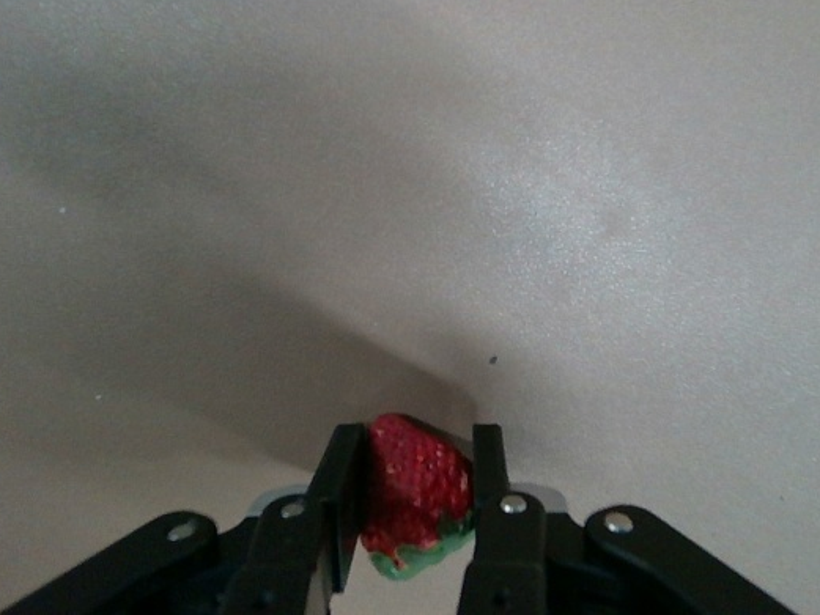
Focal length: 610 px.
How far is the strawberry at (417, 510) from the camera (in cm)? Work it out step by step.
Real span ~ 3.3 cm
Opposite edges: (412, 574), (425, 429)
Apparent span = sqrt((425 - 412)**2 + (574 - 429)**2) = 146 px
Depth = focal length * real span / apparent span = 610 * 3.3 / 146 = 13.8 cm
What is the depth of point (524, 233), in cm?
15.8
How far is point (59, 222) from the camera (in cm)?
14.8
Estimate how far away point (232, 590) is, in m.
0.09
